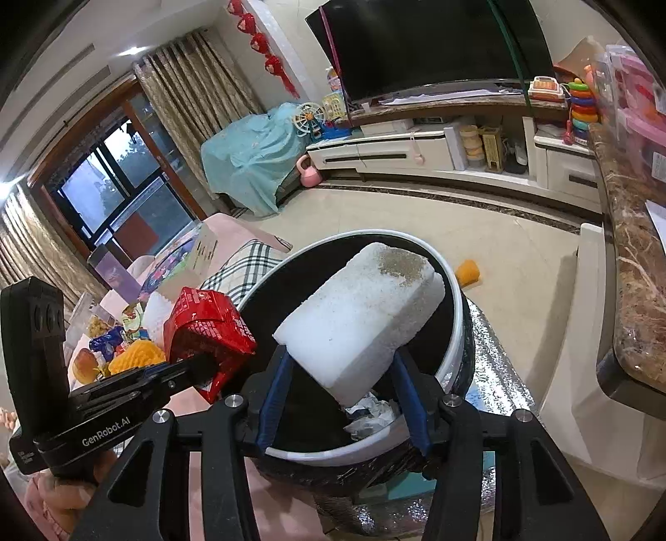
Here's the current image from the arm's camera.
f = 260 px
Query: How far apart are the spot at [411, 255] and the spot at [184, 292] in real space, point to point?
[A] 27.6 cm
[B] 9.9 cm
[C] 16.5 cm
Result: [C]
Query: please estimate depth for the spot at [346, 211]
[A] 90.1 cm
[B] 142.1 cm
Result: [B]
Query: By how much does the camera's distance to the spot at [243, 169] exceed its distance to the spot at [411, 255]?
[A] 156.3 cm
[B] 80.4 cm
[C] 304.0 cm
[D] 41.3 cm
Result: [A]
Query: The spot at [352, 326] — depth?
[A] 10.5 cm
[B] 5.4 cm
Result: [A]
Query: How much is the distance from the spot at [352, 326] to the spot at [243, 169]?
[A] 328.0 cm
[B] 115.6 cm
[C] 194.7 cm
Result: [C]
